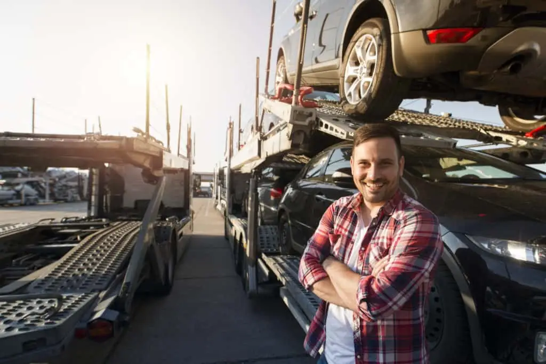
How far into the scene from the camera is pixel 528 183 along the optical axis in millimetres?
2561

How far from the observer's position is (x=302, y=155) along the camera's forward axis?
18.3ft

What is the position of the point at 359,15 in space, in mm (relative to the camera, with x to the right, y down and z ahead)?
(767, -1472, 3094)

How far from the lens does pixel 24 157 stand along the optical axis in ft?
12.4

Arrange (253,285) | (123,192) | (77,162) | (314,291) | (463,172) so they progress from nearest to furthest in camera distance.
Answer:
1. (314,291)
2. (463,172)
3. (253,285)
4. (77,162)
5. (123,192)

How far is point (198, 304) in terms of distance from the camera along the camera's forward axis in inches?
178

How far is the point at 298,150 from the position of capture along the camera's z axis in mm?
2834

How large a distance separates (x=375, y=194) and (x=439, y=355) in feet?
3.98

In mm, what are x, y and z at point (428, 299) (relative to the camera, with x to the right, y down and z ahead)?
(909, 687, 2039)

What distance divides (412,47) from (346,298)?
1.92m

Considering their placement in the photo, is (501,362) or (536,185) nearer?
(501,362)

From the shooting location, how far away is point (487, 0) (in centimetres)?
222

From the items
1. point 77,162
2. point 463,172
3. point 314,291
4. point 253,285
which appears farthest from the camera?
point 77,162

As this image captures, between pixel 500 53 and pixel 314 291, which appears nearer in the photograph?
pixel 314 291

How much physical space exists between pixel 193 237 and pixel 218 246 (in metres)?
1.48

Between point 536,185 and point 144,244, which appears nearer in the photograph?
point 536,185

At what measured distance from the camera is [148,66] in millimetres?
9336

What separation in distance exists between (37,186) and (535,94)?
22.1 meters

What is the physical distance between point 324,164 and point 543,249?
2240mm

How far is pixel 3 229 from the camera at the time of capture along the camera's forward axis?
16.1ft

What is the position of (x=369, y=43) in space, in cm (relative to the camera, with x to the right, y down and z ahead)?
(79, -113, 287)

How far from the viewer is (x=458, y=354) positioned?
6.23 ft

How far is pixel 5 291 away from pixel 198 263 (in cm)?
411
